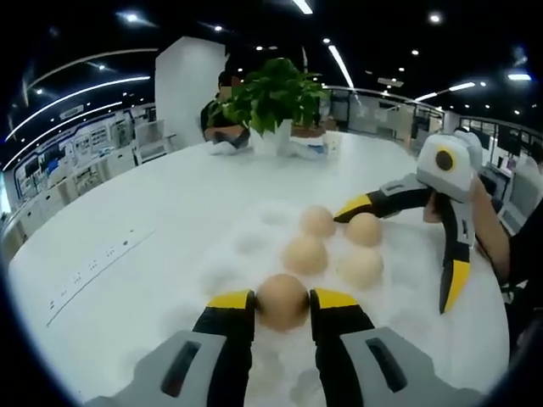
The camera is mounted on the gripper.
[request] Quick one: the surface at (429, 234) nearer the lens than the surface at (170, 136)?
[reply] Yes
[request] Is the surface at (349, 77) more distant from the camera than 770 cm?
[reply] No
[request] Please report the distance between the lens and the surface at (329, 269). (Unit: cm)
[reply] 14.5 cm
